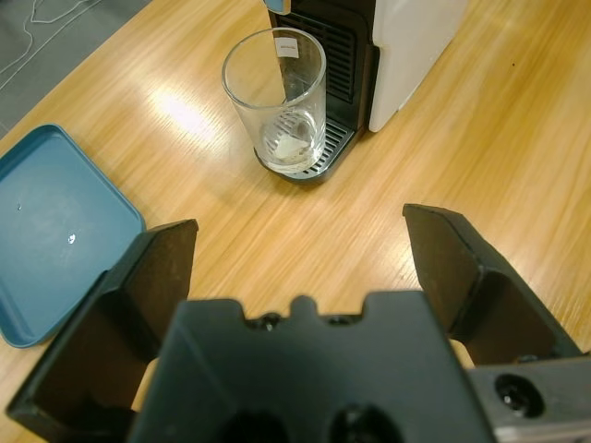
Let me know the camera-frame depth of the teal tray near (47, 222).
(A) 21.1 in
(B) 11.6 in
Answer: (B)
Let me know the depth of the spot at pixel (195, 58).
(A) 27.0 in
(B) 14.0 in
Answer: (B)
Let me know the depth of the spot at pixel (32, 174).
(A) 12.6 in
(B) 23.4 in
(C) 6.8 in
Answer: (A)
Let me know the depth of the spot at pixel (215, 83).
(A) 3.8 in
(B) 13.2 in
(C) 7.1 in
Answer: (B)
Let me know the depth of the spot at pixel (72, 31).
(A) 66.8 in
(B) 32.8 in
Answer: (A)
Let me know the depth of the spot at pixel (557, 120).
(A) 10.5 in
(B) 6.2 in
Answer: (A)
